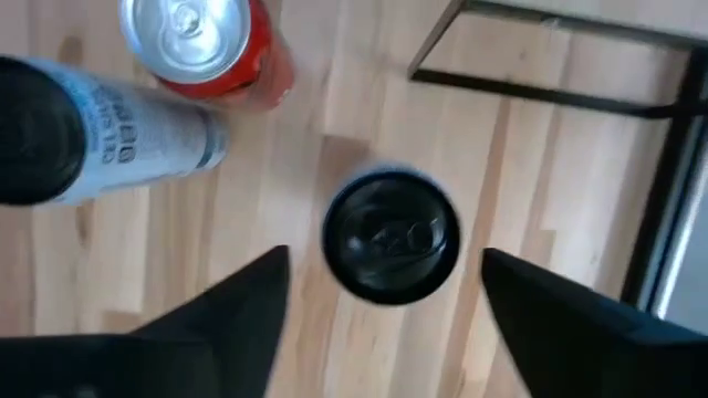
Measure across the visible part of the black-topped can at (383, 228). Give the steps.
Real span ~ 5.5 cm
Edge pixels: (343, 188), (440, 285)
Apparent span = sqrt((440 - 343)**2 + (285 - 188)**2) = 137 px
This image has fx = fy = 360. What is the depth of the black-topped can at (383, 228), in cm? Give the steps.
Depth = focal length * real span / apparent span = 360 * 5.5 / 137 = 14.5 cm
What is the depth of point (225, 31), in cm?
15.5
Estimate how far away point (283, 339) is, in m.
0.312
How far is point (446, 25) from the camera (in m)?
0.271
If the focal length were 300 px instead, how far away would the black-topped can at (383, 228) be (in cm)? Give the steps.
Depth = focal length * real span / apparent span = 300 * 5.5 / 137 = 12.0 cm
